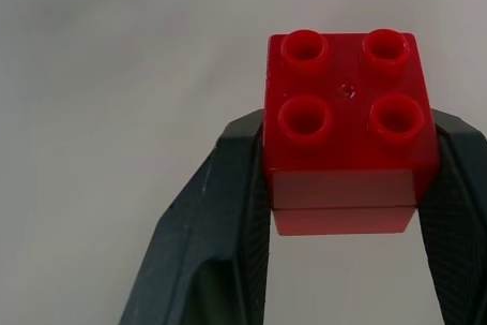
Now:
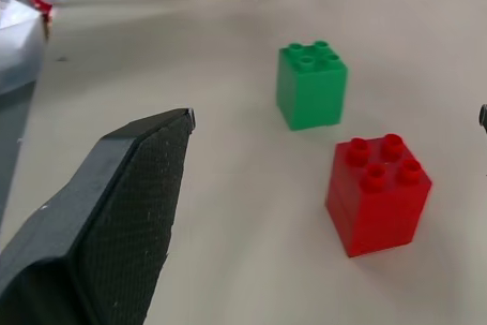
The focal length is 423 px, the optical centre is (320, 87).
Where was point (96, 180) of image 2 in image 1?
on the gripper
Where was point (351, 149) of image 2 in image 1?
moved
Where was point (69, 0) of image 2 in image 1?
out of view
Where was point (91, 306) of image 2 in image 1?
on the gripper
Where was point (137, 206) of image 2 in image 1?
on the gripper
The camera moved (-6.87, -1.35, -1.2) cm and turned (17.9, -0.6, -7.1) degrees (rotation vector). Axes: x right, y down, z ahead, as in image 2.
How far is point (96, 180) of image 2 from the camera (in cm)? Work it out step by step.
Same point in image 1: it moves with the camera, so can't triangulate
Estimated depth ~ 6.5 cm
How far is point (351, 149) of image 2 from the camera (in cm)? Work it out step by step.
Same point in image 1: it moved, so can't triangulate
Estimated depth ~ 17.6 cm
